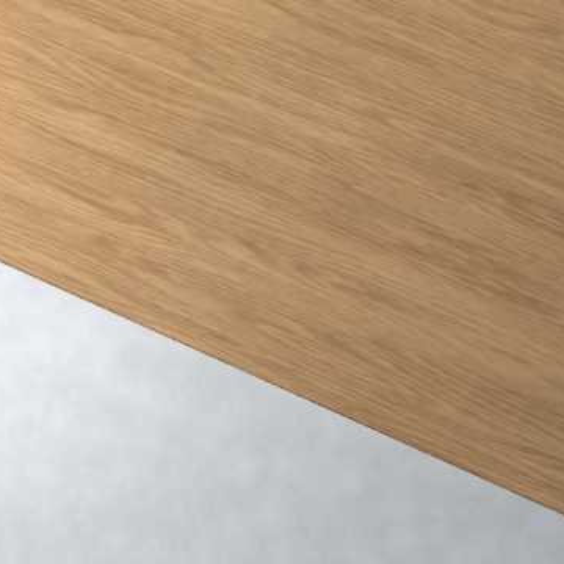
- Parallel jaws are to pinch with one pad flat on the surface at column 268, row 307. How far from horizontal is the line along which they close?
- 90 degrees
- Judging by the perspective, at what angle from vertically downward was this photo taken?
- 9 degrees
